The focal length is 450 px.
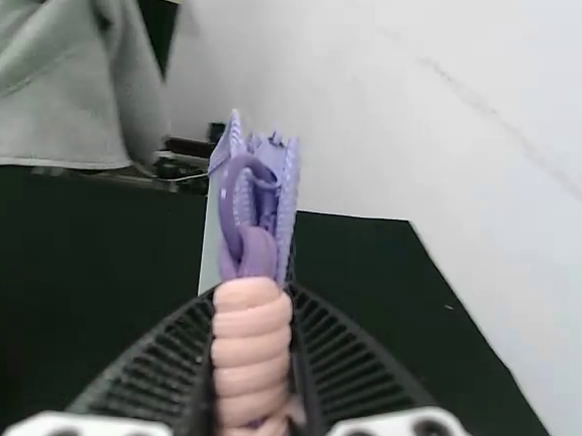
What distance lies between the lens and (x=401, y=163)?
72.8 cm

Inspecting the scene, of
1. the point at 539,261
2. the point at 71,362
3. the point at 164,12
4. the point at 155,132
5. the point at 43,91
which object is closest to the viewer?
the point at 71,362

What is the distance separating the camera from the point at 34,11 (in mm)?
640

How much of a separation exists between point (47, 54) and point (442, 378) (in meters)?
0.64

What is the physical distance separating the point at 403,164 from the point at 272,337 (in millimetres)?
653

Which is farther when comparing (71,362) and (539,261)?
(539,261)

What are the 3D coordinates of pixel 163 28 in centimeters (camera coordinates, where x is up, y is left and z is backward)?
(64.9, 43.8, -155.4)

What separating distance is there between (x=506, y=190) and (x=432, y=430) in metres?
0.52

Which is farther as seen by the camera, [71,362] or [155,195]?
[155,195]

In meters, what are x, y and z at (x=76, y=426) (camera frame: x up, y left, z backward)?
(-0.034, 0.035, -0.075)

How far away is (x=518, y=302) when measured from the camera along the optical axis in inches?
20.83

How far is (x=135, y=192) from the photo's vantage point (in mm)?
581

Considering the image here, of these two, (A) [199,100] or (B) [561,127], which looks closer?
(B) [561,127]

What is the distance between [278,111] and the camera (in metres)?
1.16

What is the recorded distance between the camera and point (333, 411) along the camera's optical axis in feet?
0.28

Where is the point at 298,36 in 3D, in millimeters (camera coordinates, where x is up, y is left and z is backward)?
(422, -17, -1055)

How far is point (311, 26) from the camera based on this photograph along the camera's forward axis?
100.0cm

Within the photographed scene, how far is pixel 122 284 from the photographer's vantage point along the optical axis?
0.47 metres

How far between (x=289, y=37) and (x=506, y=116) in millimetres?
690

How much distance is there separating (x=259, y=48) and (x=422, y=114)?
72.2 cm

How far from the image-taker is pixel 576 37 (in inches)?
18.06

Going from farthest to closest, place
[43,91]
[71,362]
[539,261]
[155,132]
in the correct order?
1. [155,132]
2. [43,91]
3. [539,261]
4. [71,362]

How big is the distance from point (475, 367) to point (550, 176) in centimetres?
23.6
